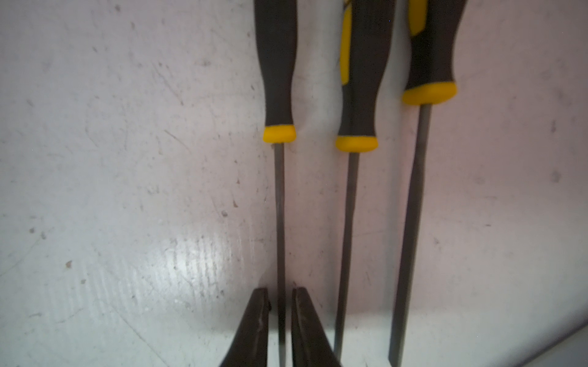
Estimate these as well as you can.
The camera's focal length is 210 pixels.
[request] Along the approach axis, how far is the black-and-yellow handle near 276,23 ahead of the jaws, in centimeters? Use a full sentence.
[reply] The fingertips would come level with the black-and-yellow handle near 276,23 after a forward move of 1.8 cm.
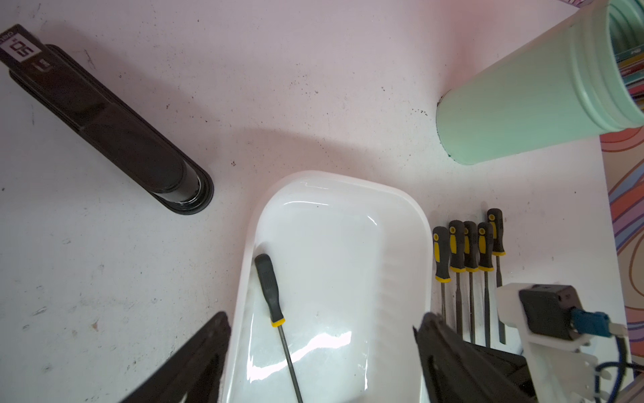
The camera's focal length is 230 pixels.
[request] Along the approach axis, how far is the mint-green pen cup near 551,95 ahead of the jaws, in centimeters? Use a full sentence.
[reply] The fingertips would come level with the mint-green pen cup near 551,95 after a forward move of 15.0 cm.
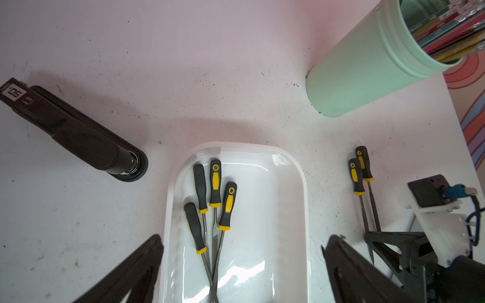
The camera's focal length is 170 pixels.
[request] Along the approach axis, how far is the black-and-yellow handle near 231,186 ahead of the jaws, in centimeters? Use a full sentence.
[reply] The fingertips would come level with the black-and-yellow handle near 231,186 after a forward move of 13.1 cm.
